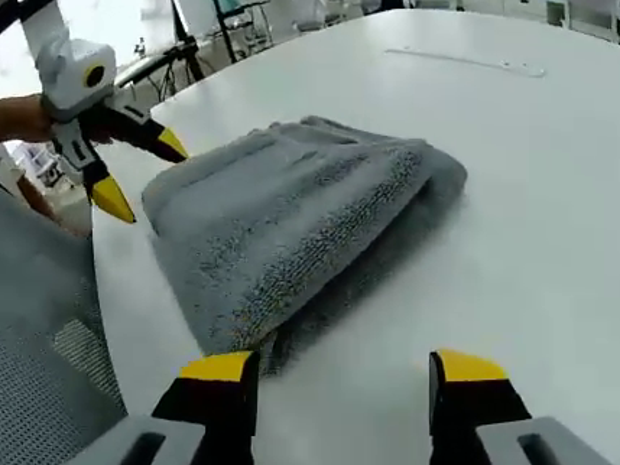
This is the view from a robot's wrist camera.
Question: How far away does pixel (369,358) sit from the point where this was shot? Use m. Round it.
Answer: 0.14

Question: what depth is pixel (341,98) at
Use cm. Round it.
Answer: 36

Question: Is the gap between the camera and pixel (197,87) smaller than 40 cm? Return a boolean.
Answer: false

